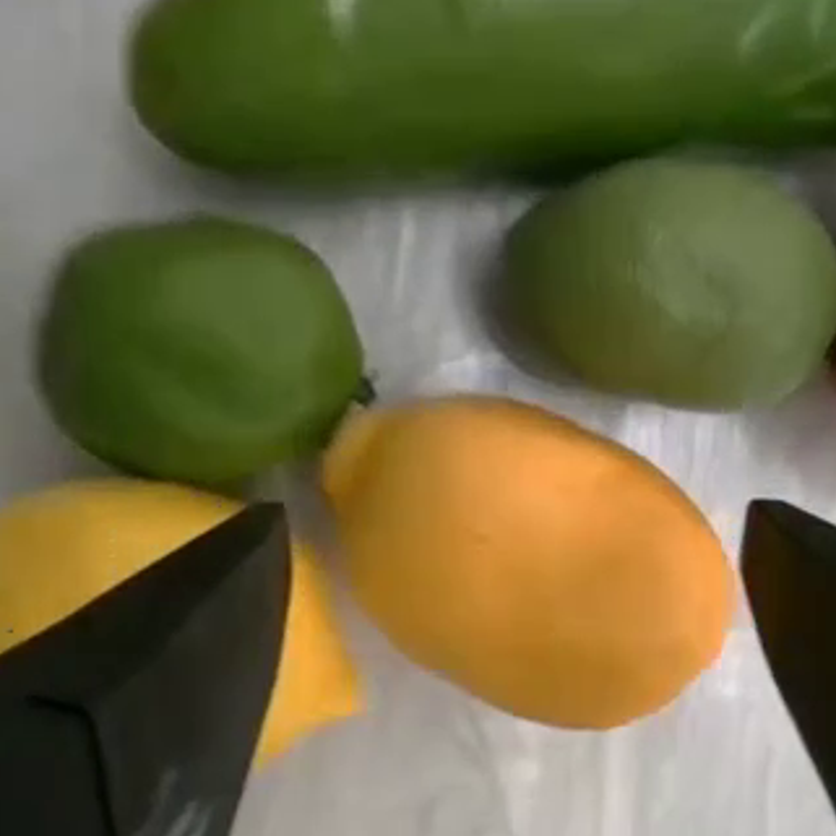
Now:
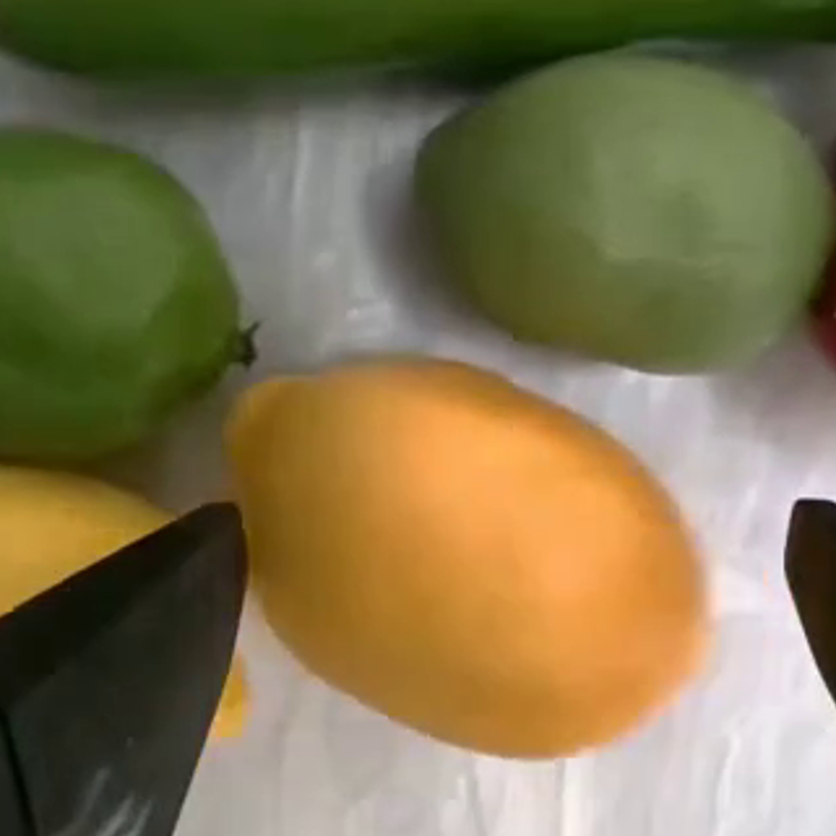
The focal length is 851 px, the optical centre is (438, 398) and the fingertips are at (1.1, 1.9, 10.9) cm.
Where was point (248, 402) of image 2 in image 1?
[351, 433]
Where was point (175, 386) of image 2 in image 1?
[313, 420]
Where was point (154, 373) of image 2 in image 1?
[298, 409]
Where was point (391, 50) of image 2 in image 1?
[490, 157]
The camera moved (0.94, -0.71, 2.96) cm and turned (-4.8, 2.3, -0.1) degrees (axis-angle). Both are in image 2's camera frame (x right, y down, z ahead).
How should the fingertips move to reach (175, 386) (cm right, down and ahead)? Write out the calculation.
Match in image 1: (313, 420)
Lens distortion: small
Without the rotation = (313, 420) rotated by (4.8, -2.3, 0.1) degrees = (278, 348)
Disparity in x = 278 − 175 = 103 px
Pixels from centre = 278 − 438 = -160 px
Depth = (focal length × move right − pixels from centre × move ahead) / disparity = (851 × 0.94 − (-160) × 2.96) / 103 = (799.94 − (-473.6)) / 103 = 1273.54 / 103 = 12.4 cm
Right of the camera = (x − centre x) × depth / focal length = (175 − 438) × 12.4 / 851 = -3.8 cm
Down from the camera = (y − centre y) × depth / focal length = (386 − 398) × 12.4 / 851 = -0.2 cm
From the fingertips = (right, down, depth) − fingertips = (-3.8, -0.2, 12.4) − (1.1, 1.9, 10.9) = (-4.9, -2.1, 1.5) cm
Between the fingers? no
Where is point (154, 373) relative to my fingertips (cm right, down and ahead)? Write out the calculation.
Match in image 1: (298, 409)
Lens distortion: small
Without the rotation = (298, 409) rotated by (4.8, -2.3, 0.1) degrees = (262, 337)
Disparity in x = 262 − 154 = 108 px
Pixels from centre = 262 − 438 = -176 px
Depth = (focal length × move right − pixels from centre × move ahead) / disparity = (851 × 0.94 − (-176) × 2.96) / 108 = (799.94 − (-520.96)) / 108 = 1320.9 / 108 = 12.2 cm
Right of the camera = (x − centre x) × depth / focal length = (154 − 438) × 12.2 / 851 = -4.1 cm
Down from the camera = (y − centre y) × depth / focal length = (373 − 398) × 12.2 / 851 = -0.4 cm
From the fingertips = (right, down, depth) − fingertips = (-4.1, -0.4, 12.2) − (1.1, 1.9, 10.9) = (-5.2, -2.3, 1.3) cm
Between the fingers? no
